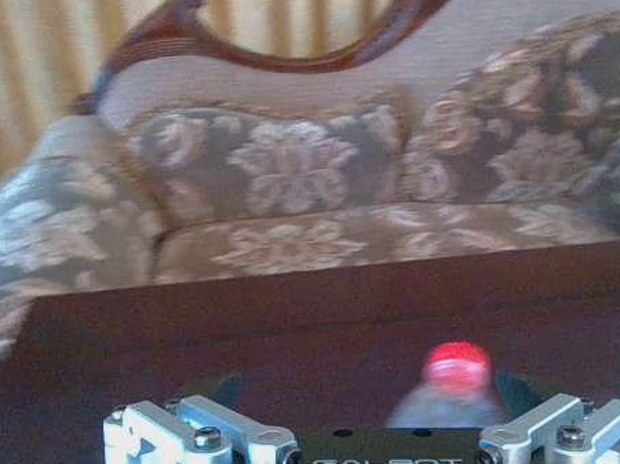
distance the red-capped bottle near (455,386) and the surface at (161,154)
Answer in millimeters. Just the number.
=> 1094
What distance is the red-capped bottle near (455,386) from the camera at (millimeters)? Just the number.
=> 313
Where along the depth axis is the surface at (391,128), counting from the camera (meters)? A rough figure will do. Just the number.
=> 1.45
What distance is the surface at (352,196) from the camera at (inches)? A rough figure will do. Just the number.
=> 55
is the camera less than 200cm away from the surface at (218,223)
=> yes
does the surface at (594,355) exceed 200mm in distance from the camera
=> yes
